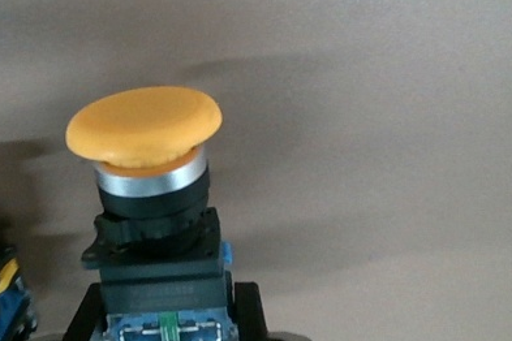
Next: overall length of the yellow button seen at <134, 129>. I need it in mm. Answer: I'd say 40 mm.
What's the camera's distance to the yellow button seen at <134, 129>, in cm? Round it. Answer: 12 cm, roughly.
